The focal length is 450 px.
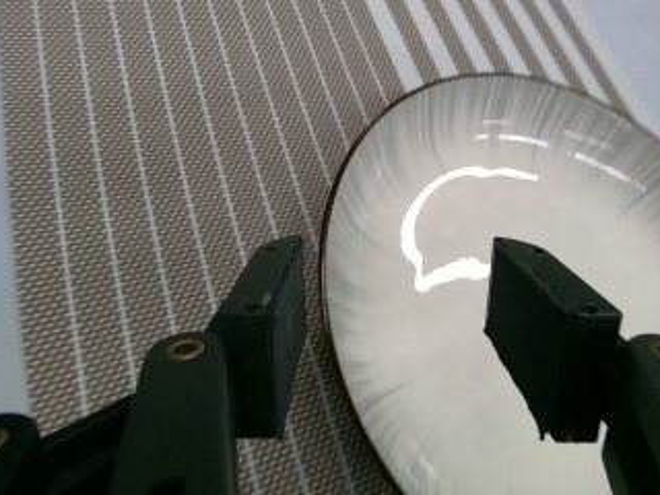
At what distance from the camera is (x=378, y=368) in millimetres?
135

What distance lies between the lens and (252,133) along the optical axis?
0.17 m

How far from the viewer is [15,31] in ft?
0.55

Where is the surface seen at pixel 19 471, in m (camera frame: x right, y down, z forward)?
(-0.033, 0.024, 0.050)

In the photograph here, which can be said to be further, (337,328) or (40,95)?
(40,95)

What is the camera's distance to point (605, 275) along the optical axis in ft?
0.60

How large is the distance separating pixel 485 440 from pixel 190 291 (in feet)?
0.35

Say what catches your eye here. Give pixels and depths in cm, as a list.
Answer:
- striped placemat (128, 176): 15.5 cm
- glazed plate (605, 225): 18.9 cm

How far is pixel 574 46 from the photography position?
249 mm

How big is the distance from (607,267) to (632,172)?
1.70 inches

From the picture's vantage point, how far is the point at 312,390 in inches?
5.53

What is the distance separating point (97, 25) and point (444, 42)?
15.4cm

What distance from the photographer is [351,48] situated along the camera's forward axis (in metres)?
0.20

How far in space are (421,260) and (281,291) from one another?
0.09m

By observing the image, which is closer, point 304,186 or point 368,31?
point 304,186

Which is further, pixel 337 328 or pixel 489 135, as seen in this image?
pixel 489 135

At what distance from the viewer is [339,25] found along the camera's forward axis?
0.21 m

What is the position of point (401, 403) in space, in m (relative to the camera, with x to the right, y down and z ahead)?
(0.022, 0.047, 0.134)
